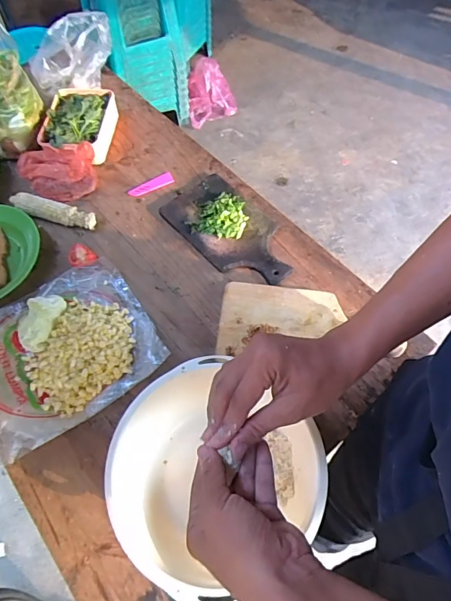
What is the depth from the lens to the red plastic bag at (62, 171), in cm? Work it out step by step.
Edge pixels: (18, 171), (96, 172)
True size parallel to the image plane ≈ 15.0 cm
Size in the image = √((96 − 18)² + (172 − 171)²) = 78 px
Focal length ≈ 410 px
Distance = focal length × true size / size in the image = 410 × 15.0 / 78 = 78.8 cm
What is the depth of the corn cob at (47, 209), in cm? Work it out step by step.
Edge pixels: (9, 199), (96, 223)
True size parallel to the image plane ≈ 16.7 cm
Size in the image = √((96 − 9)² + (223 − 199)²) = 90 px
Distance = focal length × true size / size in the image = 410 × 16.7 / 90 = 76.1 cm
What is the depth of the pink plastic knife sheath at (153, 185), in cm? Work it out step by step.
Edge pixels: (128, 195), (172, 176)
True size parallel to the image plane ≈ 9.3 cm
Size in the image = √((172 − 128)² + (195 − 176)²) = 48 px
Distance = focal length × true size / size in the image = 410 × 9.3 / 48 = 79.4 cm
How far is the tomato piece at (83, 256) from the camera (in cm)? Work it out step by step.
Edge pixels: (68, 257), (98, 257)
True size parallel to the image plane ≈ 5.2 cm
Size in the image = 98 − 68 = 30 px
Distance = focal length × true size / size in the image = 410 × 5.2 / 30 = 71.1 cm
